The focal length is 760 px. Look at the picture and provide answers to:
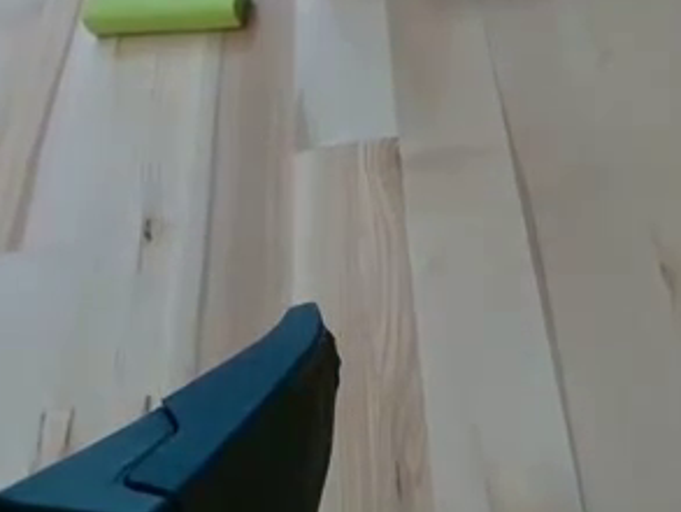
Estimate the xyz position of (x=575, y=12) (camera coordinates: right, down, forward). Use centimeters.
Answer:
(10.6, -11.0, 32.5)

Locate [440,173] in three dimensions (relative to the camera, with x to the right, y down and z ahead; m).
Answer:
(0.040, -0.033, 0.295)

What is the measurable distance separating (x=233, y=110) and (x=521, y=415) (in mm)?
185

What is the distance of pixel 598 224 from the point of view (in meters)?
0.267

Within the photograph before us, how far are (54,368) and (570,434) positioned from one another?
0.183m

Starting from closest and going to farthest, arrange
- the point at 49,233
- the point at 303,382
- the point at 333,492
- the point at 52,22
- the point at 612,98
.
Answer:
the point at 303,382
the point at 333,492
the point at 612,98
the point at 49,233
the point at 52,22

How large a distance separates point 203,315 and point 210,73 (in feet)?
0.415

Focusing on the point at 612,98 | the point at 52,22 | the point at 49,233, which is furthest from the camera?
the point at 52,22

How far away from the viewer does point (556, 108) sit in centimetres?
29.9

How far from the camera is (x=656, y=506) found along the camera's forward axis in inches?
8.40

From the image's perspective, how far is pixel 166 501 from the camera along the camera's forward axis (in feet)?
0.199

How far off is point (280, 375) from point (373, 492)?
166 mm

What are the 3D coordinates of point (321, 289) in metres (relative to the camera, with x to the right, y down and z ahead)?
(-0.006, 0.012, 0.280)

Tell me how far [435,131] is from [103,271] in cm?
14.1

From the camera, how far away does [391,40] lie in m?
0.341

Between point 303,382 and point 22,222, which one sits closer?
point 303,382

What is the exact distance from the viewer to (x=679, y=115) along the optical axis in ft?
0.928

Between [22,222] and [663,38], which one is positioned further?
[22,222]

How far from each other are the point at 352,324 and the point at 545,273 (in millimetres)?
71

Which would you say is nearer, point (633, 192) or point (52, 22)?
point (633, 192)

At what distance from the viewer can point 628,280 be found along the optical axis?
25.2cm

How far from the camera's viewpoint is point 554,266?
26.2 centimetres

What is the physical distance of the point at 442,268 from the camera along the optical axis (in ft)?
0.893
